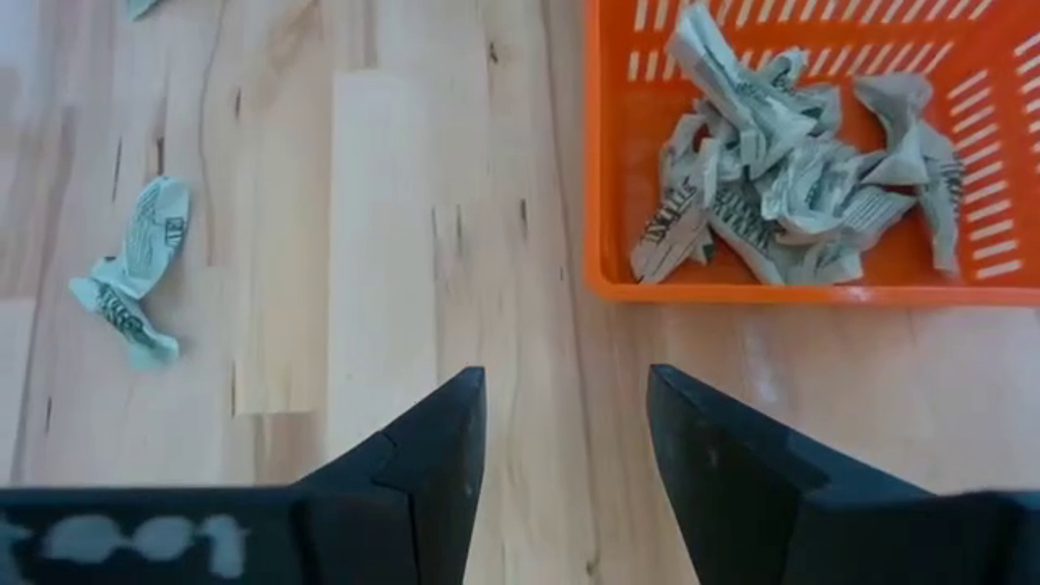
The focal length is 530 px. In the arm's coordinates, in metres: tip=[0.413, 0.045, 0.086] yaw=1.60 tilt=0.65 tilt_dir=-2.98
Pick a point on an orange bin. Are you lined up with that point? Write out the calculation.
Orange bin: at (966, 41)
Going straight down, the gripper lands at: (576, 419)
Gap right in the image ≈ 0.143 m
Gap up in the image ≈ 0.128 m
Image right, in the arm's axes = (cos(yaw), sin(yaw)) = (cos(1.60), sin(1.60)) = (-0.029, 1.000)
Image up, in the arm's axes = (-sin(yaw), cos(yaw)) = (-1.000, -0.029)
Move = gap right × image right + gap up × image up = 0.143 × (-0.029, 1.000) + 0.128 × (-1.000, -0.029) = (-0.132, 0.139) m
Goal = tip + move = (0.413, 0.045) + (-0.132, 0.139) = (0.281, 0.184) m
Distance to move = √((-0.132)² + 0.139²) = 0.192 m
Lined up (within 0.02 m)? 0.192 ≥ 0.02, so no
